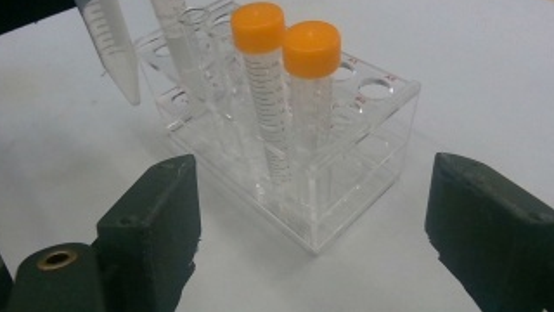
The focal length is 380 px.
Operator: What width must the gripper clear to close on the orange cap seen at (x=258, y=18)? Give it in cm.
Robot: 2
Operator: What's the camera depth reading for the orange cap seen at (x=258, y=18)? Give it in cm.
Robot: 14
